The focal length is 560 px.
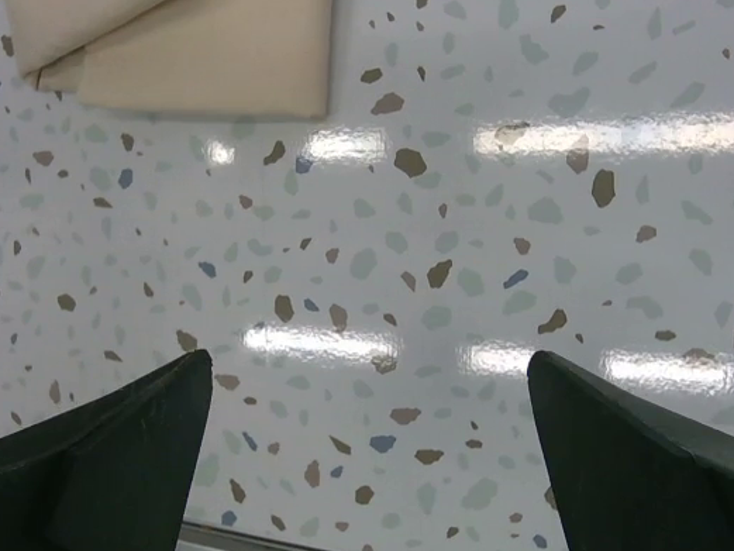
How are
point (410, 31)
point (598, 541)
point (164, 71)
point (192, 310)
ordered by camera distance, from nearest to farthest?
point (598, 541) < point (410, 31) < point (164, 71) < point (192, 310)

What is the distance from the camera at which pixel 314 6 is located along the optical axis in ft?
1.107

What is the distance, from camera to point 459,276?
340 mm

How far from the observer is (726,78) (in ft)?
0.930

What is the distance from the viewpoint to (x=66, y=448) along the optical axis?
8.1 cm

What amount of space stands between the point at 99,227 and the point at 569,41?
1.148ft

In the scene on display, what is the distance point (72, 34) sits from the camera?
14.47 inches

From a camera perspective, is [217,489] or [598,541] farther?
[217,489]

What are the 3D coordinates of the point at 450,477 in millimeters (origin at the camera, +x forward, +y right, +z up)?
(355, 54, -131)

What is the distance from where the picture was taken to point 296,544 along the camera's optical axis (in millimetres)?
399

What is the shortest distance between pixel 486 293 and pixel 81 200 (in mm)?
314

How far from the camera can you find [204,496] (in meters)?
0.422

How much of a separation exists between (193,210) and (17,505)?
1.135ft

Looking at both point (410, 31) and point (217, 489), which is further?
point (217, 489)

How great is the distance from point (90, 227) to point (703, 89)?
1.368 feet

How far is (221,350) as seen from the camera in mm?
402

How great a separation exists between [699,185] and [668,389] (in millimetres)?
114

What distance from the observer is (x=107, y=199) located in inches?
16.52

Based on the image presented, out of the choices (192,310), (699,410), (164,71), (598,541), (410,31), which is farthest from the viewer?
(192,310)

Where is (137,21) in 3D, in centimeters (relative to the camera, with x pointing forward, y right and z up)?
(36.4, -14.9, 16.4)

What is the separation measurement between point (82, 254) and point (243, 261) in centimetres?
14.4

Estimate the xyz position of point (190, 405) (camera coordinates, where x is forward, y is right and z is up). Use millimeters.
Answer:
(131, -42, -31)

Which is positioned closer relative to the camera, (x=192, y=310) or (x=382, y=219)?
(x=382, y=219)
